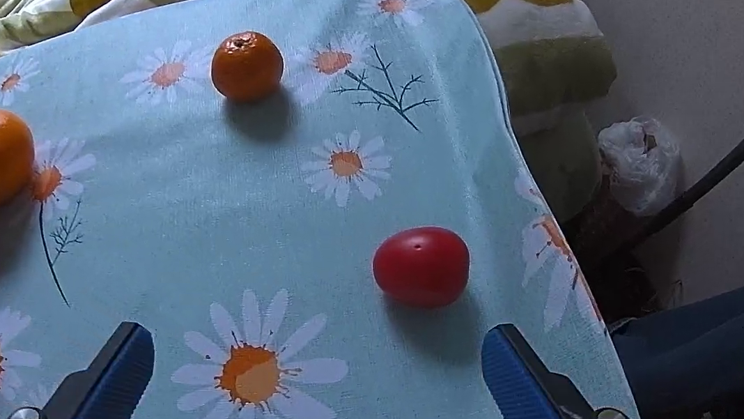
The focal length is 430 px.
**Question:** Hey, how wide's the oval tomato at (419,266)?
**Answer:** 35mm

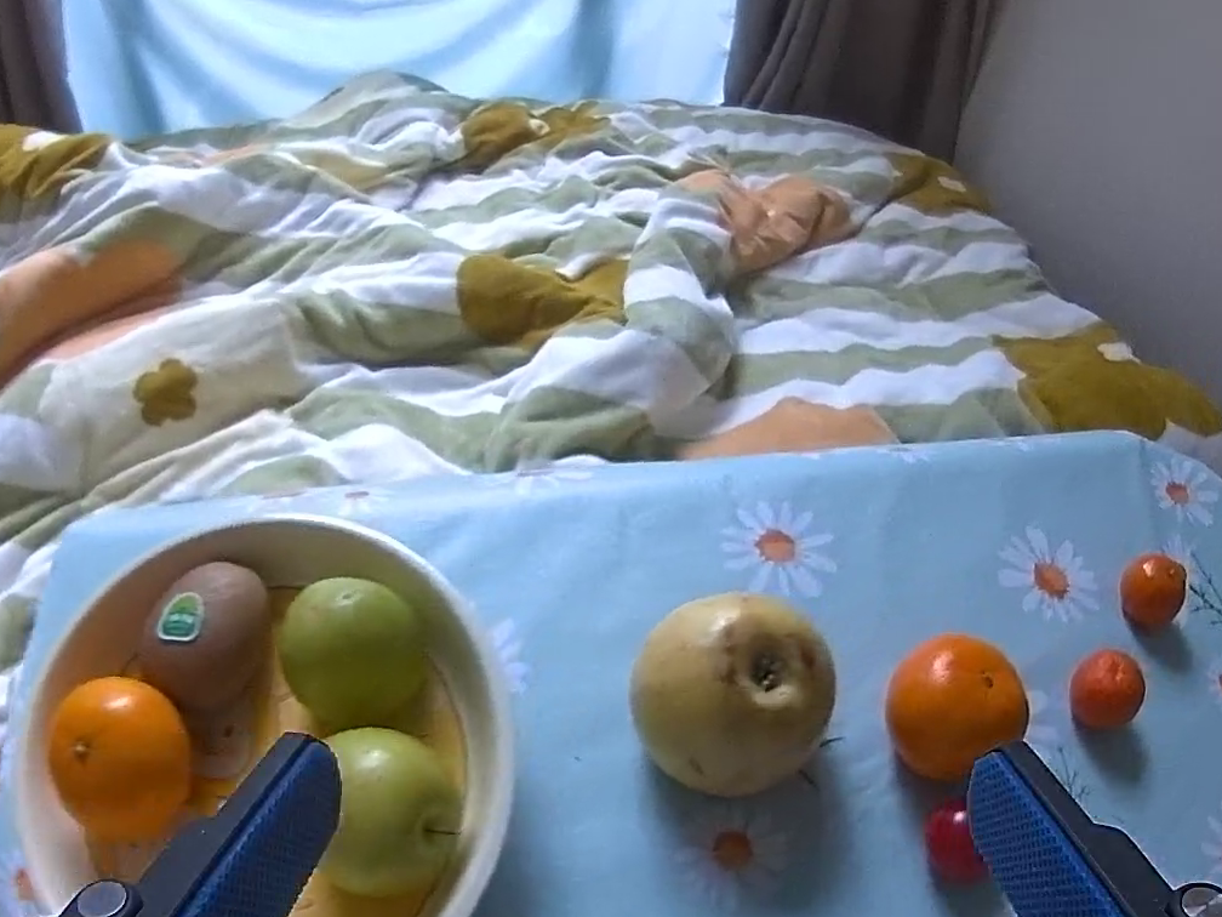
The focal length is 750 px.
**Question:** Hey, how wide's the apple at (734,687)?
**Answer:** 67mm

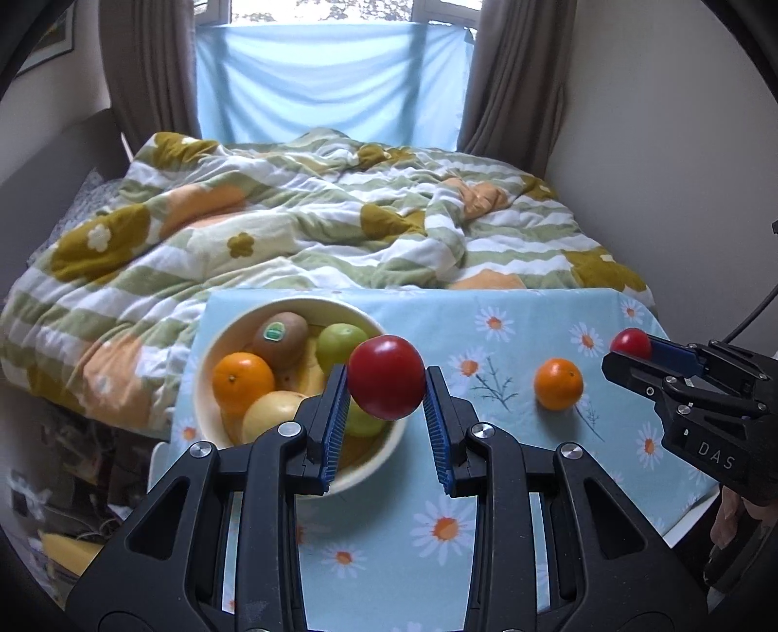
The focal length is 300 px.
**Question:** Hey, how wide's the red tomato at (387,382)?
**Answer:** 29mm

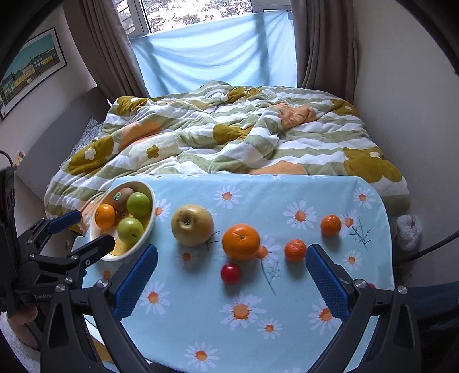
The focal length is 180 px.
**Question:** Hey, how wide's the red cherry tomato at (230,272)?
**Answer:** 31mm

